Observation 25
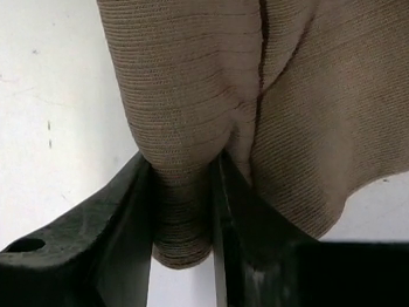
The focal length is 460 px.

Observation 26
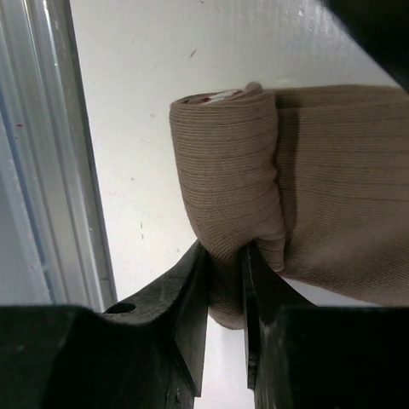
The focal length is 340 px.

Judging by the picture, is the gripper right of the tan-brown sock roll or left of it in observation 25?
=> Left.
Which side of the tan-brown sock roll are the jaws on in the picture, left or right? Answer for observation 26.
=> Left.
